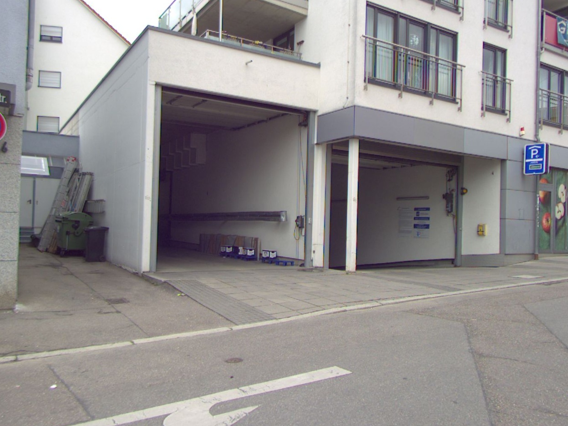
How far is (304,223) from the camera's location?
44.8ft

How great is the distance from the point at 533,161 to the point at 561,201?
3456 millimetres

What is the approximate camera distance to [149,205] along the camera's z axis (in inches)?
426

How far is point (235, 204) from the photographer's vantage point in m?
17.4

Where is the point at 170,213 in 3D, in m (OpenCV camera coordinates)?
(-5.61, 0.03, 21.59)

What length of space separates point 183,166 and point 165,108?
764 cm

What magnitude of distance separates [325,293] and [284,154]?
7.11 m

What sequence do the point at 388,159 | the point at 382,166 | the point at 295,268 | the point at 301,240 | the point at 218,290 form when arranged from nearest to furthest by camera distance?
the point at 218,290 < the point at 295,268 < the point at 301,240 < the point at 388,159 < the point at 382,166

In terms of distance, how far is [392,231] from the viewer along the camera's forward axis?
20.1 m

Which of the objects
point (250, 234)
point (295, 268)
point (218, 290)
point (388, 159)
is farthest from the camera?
point (388, 159)

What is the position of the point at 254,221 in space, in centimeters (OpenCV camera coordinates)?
(-111, 31, 1625)

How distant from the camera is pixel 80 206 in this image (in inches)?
635

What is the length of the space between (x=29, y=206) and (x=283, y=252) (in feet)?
35.7

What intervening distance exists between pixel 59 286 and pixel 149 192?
3.21m

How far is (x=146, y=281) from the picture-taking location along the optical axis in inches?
378

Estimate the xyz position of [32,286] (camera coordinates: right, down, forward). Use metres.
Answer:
(-4.88, 1.38, 8.19)

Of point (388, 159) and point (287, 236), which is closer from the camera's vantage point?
point (287, 236)

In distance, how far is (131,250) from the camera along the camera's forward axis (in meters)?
11.0

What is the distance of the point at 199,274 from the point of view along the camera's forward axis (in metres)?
10.1

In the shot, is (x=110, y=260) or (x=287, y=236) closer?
(x=110, y=260)

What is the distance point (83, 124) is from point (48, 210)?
3.61 metres

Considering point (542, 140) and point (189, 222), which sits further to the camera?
point (189, 222)

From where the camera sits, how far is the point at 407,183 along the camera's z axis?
19.6 metres
